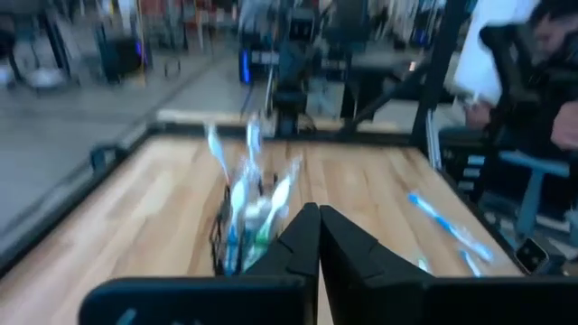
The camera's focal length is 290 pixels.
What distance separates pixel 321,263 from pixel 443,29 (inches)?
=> 27.9 inches.
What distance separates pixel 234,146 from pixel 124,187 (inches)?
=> 9.7 inches.
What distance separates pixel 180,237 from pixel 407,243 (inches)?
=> 13.9 inches.
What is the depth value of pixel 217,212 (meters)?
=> 0.496 meters.
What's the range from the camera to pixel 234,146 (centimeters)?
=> 69.0 centimeters.
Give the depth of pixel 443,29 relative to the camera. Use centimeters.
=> 63.1 centimeters.
